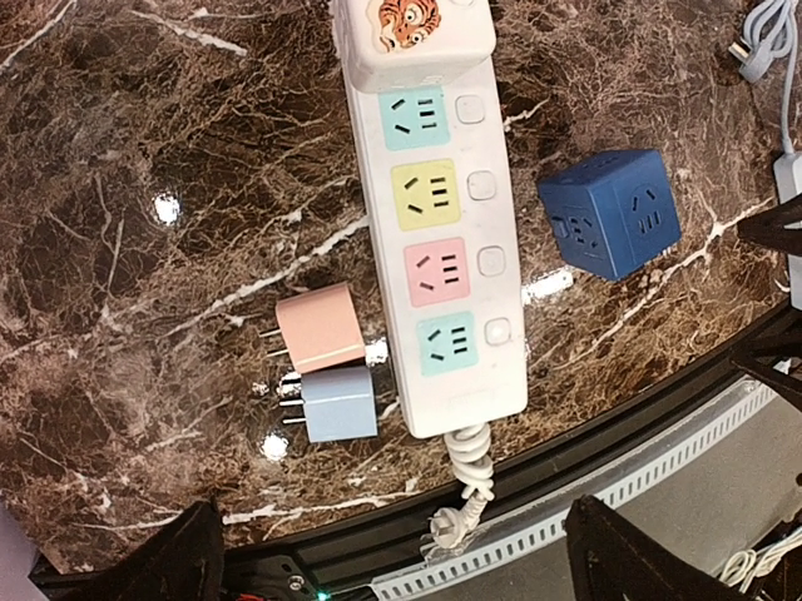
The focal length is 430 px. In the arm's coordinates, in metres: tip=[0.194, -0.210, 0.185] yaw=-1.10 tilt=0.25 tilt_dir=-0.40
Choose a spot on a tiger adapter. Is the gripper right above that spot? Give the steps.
Tiger adapter: pixel (399, 44)
Where the gripper would land: (345, 334)
Offset right in the picture ~ 0.019 m
Offset up in the picture ~ 0.133 m
Picture right, in the arm's axes = (cos(yaw), sin(yaw)) = (cos(-1.10), sin(-1.10)) = (0.454, -0.891)
Picture up, in the arm's axes = (-sin(yaw), cos(yaw)) = (0.891, 0.454)
Move = offset right * picture right + offset up * picture up = 0.019 * (0.454, -0.891) + 0.133 * (0.891, 0.454) = (0.127, 0.043) m
Goal = tip + move = (0.194, -0.210) + (0.127, 0.043) = (0.321, -0.167) m
Distance to move = sqrt(0.127**2 + 0.043**2) = 0.134 m
Lined up (within 0.02 m)? 0.134 >= 0.02, so no
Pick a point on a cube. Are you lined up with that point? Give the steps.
Cube: pixel (610, 212)
Where the gripper would land: (345, 334)
Offset right in the picture ~ 0.138 m
Offset up in the picture ~ 0.067 m
Picture right, in the arm's axes = (cos(yaw), sin(yaw)) = (cos(-1.10), sin(-1.10)) = (0.454, -0.891)
Picture up, in the arm's axes = (-sin(yaw), cos(yaw)) = (0.891, 0.454)
Move = offset right * picture right + offset up * picture up = 0.138 * (0.454, -0.891) + 0.067 * (0.891, 0.454) = (0.122, -0.093) m
Goal = tip + move = (0.194, -0.210) + (0.122, -0.093) = (0.316, -0.303) m
Distance to move = sqrt(0.122**2 + (-0.093)**2) = 0.153 m
Lined up (within 0.02 m)? 0.153 >= 0.02, so no
